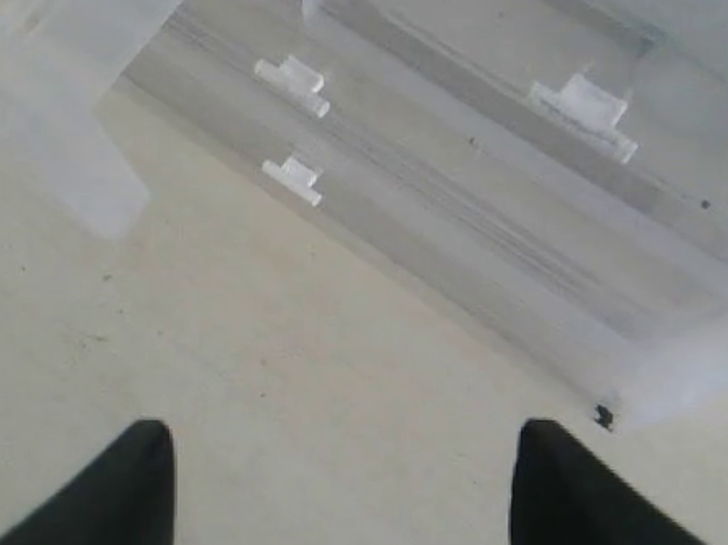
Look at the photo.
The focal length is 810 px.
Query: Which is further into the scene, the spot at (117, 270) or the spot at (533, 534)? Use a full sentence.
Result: Between the spot at (117, 270) and the spot at (533, 534), the greater distance from the camera belongs to the spot at (117, 270).
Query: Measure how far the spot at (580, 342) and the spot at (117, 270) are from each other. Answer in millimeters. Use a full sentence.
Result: The distance separating the spot at (580, 342) and the spot at (117, 270) is roughly 206mm.
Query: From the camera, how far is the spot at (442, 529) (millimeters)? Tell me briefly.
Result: The spot at (442, 529) sits 338mm from the camera.
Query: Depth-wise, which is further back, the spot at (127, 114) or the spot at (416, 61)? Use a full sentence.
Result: For the spot at (127, 114) versus the spot at (416, 61), the deeper object is the spot at (127, 114).
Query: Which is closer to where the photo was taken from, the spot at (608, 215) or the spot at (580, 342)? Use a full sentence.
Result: Between the spot at (608, 215) and the spot at (580, 342), the one more in the foreground is the spot at (608, 215).
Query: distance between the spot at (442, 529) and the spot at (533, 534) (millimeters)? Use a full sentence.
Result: The vector from the spot at (442, 529) to the spot at (533, 534) has a length of 242mm.
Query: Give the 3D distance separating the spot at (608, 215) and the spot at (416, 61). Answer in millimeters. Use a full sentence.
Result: The estimated distance from the spot at (416, 61) to the spot at (608, 215) is 71mm.
